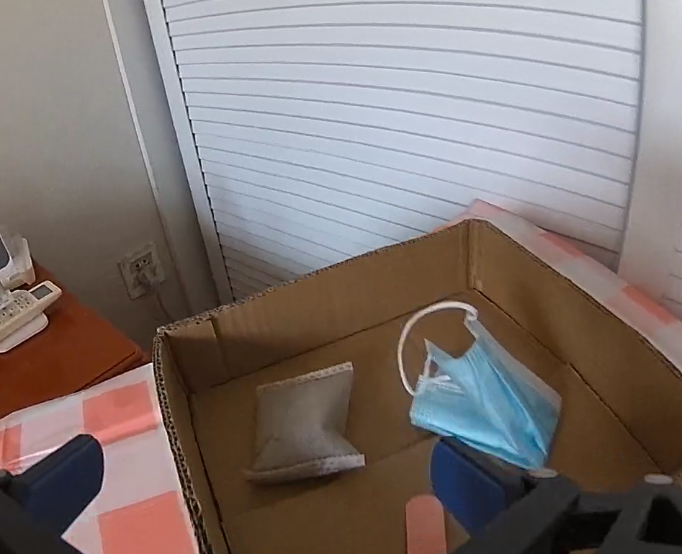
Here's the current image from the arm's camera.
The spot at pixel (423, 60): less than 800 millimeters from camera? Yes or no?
Yes
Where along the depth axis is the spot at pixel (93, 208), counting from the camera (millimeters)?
Close to 830 millimeters.
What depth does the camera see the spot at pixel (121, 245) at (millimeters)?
About 886 millimeters from the camera.
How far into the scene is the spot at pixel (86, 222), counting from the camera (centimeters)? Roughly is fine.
I'd estimate 82 centimeters.
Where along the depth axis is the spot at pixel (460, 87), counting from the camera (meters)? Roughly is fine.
About 0.50 meters from the camera.
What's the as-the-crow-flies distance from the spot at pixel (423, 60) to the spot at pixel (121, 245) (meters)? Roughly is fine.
That's roughly 0.62 meters.
